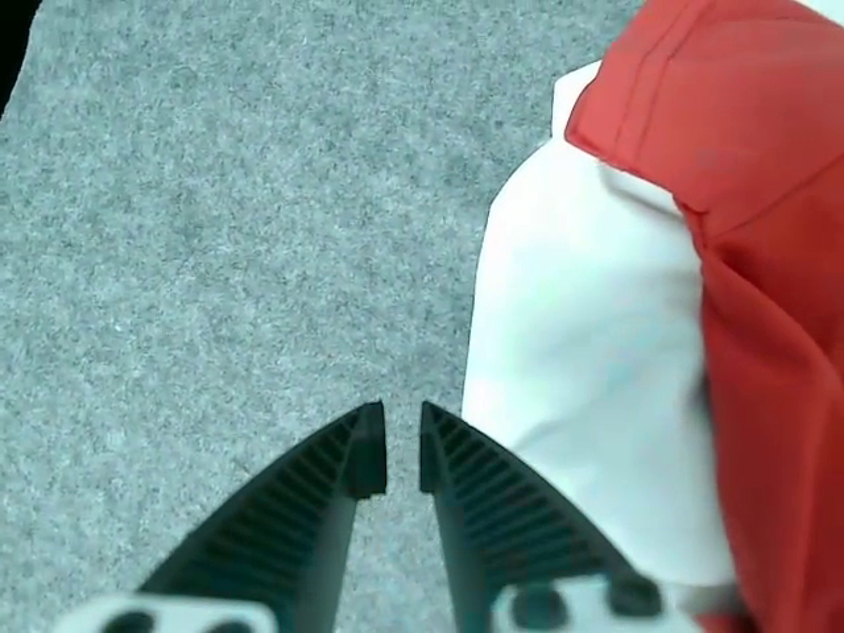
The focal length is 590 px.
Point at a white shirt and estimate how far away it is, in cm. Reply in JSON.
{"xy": [594, 397], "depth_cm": 15.8}
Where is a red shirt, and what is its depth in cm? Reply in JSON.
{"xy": [739, 158], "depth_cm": 14.3}
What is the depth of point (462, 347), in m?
0.218
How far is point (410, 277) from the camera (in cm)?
22.2
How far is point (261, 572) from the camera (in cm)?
8.5
